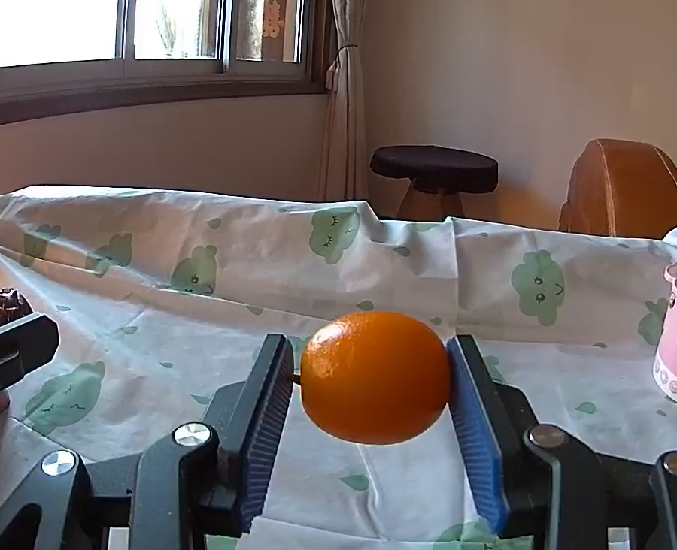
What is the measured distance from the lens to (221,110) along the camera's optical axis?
1691 millimetres

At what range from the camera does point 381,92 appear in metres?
2.407

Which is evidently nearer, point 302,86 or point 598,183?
point 598,183

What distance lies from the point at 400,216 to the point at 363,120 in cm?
58.4

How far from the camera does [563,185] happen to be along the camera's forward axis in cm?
211.5

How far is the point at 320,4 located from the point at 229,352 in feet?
7.357

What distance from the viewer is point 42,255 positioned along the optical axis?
1.273 feet

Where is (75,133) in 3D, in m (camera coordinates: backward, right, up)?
(-1.181, -0.799, 0.403)

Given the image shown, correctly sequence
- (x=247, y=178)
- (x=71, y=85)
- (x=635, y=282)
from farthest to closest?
(x=247, y=178), (x=71, y=85), (x=635, y=282)

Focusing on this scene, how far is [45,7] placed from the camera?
3.307 ft

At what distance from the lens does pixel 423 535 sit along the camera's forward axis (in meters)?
0.176

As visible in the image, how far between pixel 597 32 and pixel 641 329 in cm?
215.5

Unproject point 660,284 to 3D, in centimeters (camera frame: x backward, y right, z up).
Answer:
(-32.8, 27.6, -1.5)

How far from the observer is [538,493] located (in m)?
0.065

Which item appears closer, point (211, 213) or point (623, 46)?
point (211, 213)

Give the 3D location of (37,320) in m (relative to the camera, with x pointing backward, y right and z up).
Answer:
(-0.134, -0.104, -0.018)

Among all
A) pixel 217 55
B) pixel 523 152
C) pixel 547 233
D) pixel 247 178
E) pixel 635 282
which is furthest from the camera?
pixel 523 152

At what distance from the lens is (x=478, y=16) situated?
2038 mm

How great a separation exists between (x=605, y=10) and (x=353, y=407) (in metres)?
2.442

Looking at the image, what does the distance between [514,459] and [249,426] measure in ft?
0.155

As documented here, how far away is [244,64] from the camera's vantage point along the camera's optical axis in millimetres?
1804
